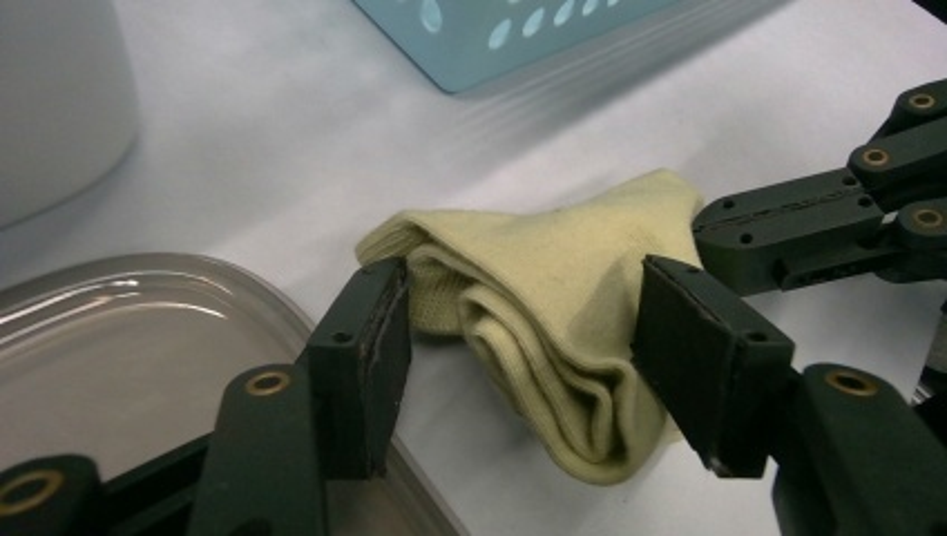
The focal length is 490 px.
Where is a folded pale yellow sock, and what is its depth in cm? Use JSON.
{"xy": [559, 291], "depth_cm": 8.4}
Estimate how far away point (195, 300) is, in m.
0.100
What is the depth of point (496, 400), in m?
0.111
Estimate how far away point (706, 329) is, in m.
0.071
